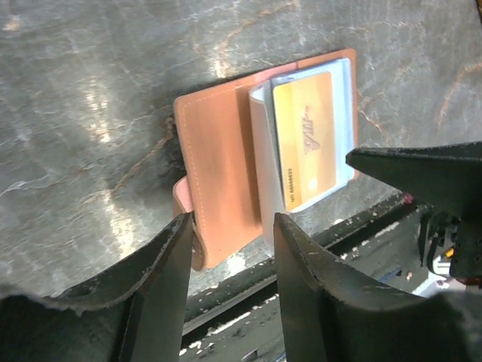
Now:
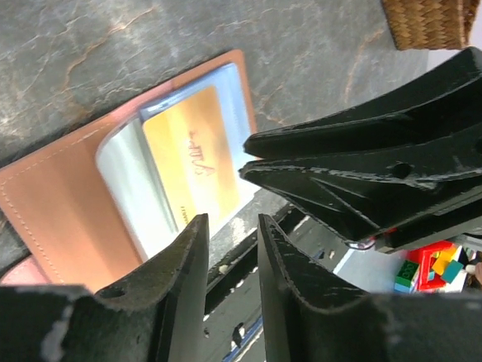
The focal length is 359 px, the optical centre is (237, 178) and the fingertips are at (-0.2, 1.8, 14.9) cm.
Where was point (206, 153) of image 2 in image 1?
[316, 128]
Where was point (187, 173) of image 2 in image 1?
[298, 141]
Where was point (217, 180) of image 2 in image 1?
[320, 156]
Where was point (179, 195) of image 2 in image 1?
[290, 157]
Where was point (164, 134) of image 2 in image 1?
[287, 101]
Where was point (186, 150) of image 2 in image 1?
[300, 120]
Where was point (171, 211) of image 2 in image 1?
[281, 170]
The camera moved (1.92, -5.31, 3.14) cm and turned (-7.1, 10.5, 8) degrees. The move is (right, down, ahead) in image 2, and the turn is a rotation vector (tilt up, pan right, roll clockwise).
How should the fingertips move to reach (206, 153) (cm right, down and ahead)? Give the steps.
Match in image 1: (316, 128)
Lens distortion: small
Corrected for the turn = (316, 128) rotated by (7.1, -10.5, -8) degrees = (239, 77)
Shift in y = 77 - 153 = -76 px
Pixels from centre = 77 - 178 = -101 px
Depth = (focal length × move down - pixels from centre × move ahead) / shift = (359 × (-5.31) - (-101) × 3.14) / (-76) = (-1906.29 - (-317.14)) / (-76) = -1589.15 / (-76) = 20.9 cm
Right of the camera = (x - centre x) × depth / focal length = (206 - 237) × 20.9 / 359 = -1.8 cm
Down from the camera = (y - centre y) × depth / focal length = (153 - 178) × 20.9 / 359 = -1.5 cm
From the fingertips = (right, down, depth) - fingertips = (-1.8, -1.5, 20.9) - (-0.2, 1.8, 14.9) = (-1.6, -3.3, 6.0) cm
Between the fingers? no
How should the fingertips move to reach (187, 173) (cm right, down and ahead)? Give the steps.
Match in image 1: (298, 141)
Lens distortion: small
Corrected for the turn = (298, 141) rotated by (7.1, -10.5, -8) degrees = (223, 92)
Shift in y = 92 - 173 = -81 px
Pixels from centre = 92 - 178 = -86 px
Depth = (focal length × move down - pixels from centre × move ahead) / shift = (359 × (-5.31) - (-86) × 3.14) / (-81) = (-1906.29 - (-270.04)) / (-81) = -1636.25 / (-81) = 20.2 cm
Right of the camera = (x - centre x) × depth / focal length = (187 - 237) × 20.2 / 359 = -2.8 cm
Down from the camera = (y - centre y) × depth / focal length = (173 - 178) × 20.2 / 359 = -0.3 cm
From the fingertips = (right, down, depth) - fingertips = (-2.8, -0.3, 20.2) - (-0.2, 1.8, 14.9) = (-2.6, -2.1, 5.3) cm
Between the fingers? no
